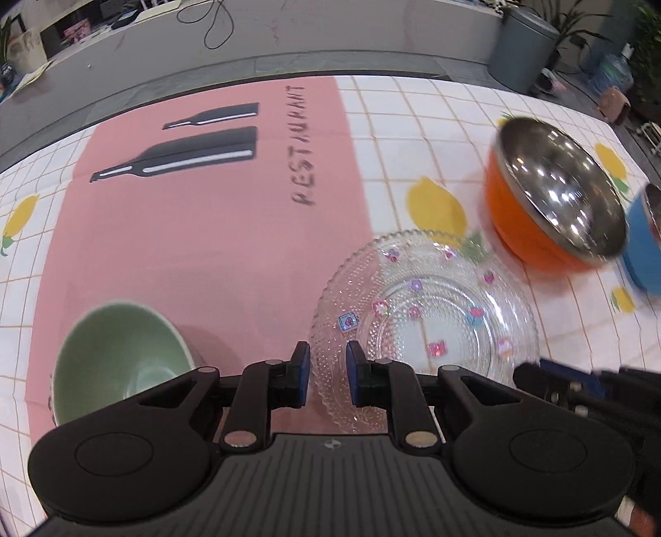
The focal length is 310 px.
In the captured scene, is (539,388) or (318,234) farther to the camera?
(318,234)

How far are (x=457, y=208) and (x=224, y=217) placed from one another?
17.5cm

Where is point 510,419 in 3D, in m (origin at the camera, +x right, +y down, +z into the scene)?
(0.043, 0.035, 0.060)

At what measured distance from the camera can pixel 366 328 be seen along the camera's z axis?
18.2 cm

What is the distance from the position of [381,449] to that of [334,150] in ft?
0.75

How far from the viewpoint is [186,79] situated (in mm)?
936

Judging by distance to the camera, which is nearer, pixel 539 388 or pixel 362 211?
pixel 539 388

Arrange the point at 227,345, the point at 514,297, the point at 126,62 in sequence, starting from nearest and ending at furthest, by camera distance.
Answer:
the point at 227,345 → the point at 514,297 → the point at 126,62

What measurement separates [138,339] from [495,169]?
23.2cm

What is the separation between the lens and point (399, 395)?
0.08 m

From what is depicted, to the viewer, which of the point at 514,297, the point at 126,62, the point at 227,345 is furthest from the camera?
the point at 126,62

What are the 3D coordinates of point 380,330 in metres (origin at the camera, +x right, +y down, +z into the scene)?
(0.029, 0.032, 0.182)

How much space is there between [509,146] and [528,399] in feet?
0.59

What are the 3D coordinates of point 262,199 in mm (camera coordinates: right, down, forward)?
(-50, -56, 216)

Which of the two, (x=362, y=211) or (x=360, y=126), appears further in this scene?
(x=360, y=126)

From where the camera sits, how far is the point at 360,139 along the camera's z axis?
24.6cm

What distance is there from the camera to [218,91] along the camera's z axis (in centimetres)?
27.3

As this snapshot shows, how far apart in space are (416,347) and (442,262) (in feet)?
0.21

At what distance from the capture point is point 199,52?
89.1 centimetres

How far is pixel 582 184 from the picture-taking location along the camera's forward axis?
18.0 centimetres

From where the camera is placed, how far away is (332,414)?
0.15 metres

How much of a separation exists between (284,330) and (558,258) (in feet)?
0.57

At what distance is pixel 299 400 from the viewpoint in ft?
0.32
